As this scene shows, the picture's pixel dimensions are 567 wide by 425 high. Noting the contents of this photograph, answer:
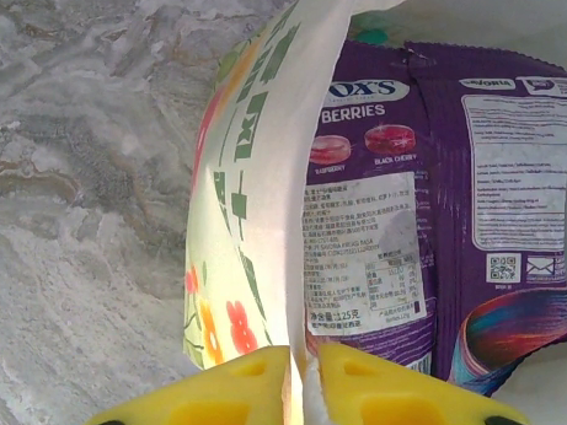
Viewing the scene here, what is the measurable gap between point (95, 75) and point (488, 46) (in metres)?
0.25

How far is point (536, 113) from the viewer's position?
0.18 meters

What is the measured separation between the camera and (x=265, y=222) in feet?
0.37

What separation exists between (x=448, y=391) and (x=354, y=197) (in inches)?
4.43

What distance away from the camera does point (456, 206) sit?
7.01 inches

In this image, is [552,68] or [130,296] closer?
[552,68]

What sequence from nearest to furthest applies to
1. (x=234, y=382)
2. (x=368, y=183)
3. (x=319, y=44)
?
1. (x=234, y=382)
2. (x=319, y=44)
3. (x=368, y=183)

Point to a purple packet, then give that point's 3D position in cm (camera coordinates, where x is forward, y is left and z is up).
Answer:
(486,202), at (17.8, -7.6, 0.4)

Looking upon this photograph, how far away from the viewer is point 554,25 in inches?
8.41

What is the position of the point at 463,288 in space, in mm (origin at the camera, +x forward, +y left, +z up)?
(182, -68, -28)

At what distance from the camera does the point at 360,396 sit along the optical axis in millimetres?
70

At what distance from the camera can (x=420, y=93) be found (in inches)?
7.20

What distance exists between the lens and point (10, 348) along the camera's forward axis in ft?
1.00

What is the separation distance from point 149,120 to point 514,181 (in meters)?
0.25

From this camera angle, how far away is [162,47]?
34.8 centimetres

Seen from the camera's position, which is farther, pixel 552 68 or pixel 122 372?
pixel 122 372

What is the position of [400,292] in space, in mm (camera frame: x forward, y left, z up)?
(184, -45, -31)

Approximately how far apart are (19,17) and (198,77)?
0.408 ft
